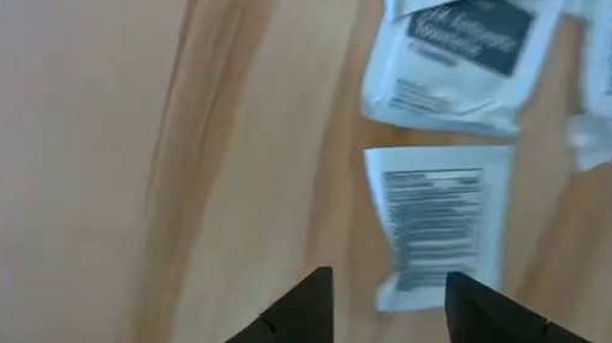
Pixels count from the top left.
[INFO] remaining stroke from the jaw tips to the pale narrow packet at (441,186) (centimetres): 2.9
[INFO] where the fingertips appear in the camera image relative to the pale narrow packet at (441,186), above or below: below
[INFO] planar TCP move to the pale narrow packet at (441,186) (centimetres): right: 1.7 / up: 2.1
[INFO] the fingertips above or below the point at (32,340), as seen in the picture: above
